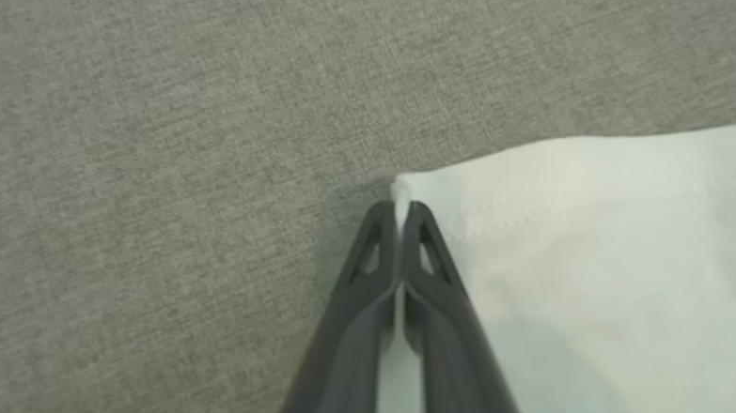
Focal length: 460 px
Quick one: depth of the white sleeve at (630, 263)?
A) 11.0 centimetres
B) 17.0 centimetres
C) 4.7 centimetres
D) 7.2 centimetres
A)
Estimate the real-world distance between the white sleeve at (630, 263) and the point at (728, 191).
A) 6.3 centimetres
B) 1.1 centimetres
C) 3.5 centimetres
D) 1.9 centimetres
C)
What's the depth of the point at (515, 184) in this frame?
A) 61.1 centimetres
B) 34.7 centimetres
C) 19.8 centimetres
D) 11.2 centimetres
D)
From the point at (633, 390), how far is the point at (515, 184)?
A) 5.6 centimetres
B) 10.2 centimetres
A)
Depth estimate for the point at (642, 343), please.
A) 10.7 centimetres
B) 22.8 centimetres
A)
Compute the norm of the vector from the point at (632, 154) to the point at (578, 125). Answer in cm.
1.6 centimetres
